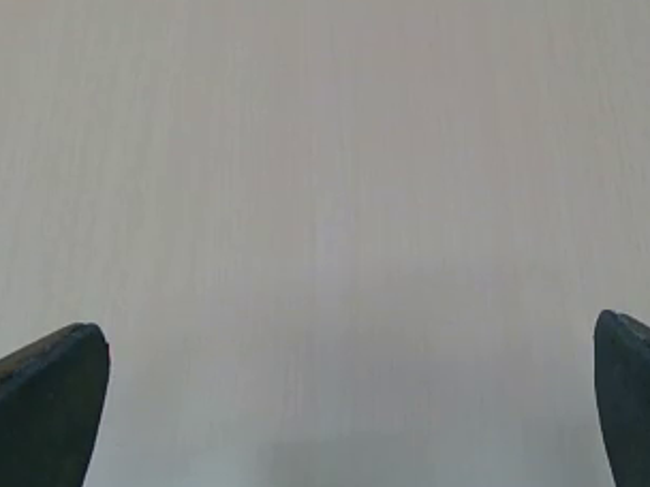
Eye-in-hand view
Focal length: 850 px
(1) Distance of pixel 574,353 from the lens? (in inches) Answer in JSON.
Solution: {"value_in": 7.6}
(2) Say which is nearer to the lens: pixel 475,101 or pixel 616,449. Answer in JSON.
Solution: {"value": "pixel 616,449"}
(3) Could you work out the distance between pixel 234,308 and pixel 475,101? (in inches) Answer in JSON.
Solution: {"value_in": 3.4}
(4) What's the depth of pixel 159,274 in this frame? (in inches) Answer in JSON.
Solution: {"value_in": 8.9}
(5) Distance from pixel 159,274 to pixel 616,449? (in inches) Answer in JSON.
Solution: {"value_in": 5.2}
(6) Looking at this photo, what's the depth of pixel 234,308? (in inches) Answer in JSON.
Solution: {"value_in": 8.6}
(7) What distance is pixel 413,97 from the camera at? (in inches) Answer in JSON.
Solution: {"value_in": 9.4}
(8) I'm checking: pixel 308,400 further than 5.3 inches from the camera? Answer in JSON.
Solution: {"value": true}
